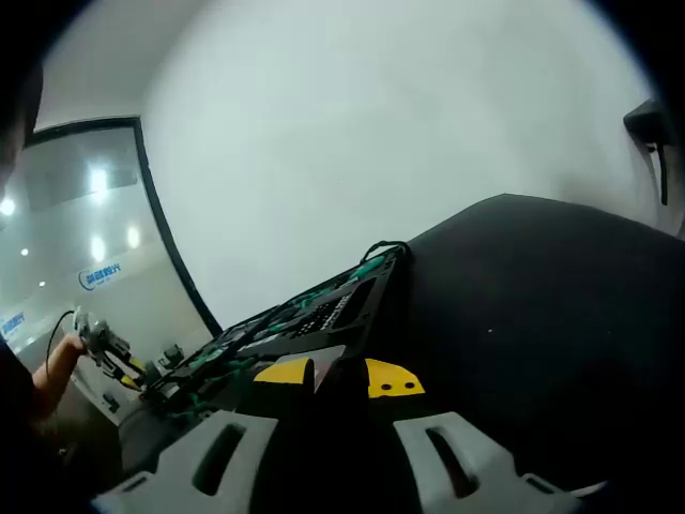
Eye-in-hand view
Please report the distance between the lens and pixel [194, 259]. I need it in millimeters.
900 mm
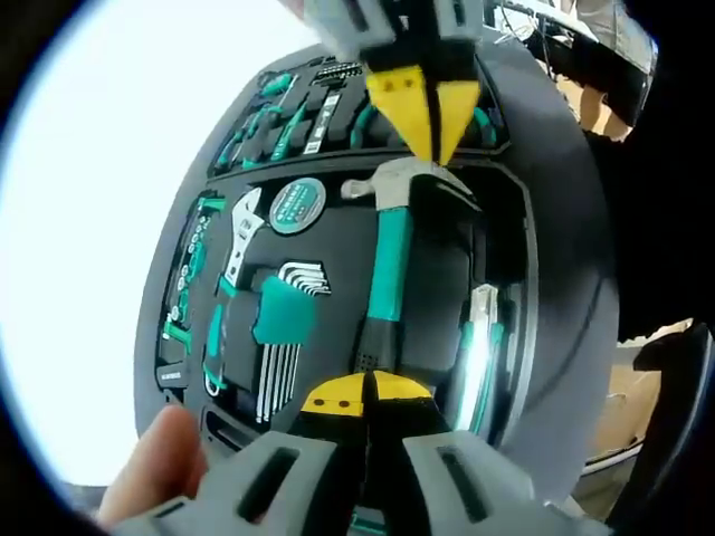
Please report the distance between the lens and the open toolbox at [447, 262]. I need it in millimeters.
137 mm
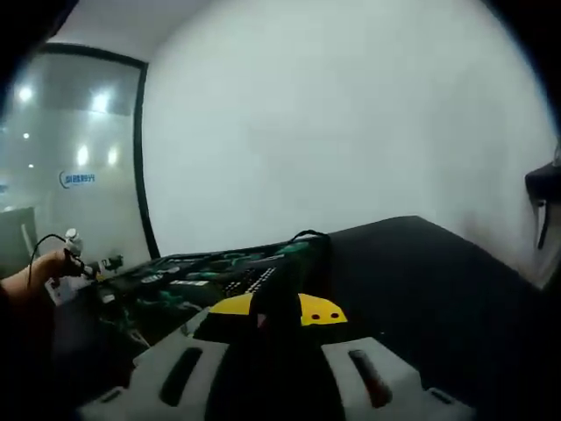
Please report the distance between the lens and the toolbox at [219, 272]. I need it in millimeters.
309 mm
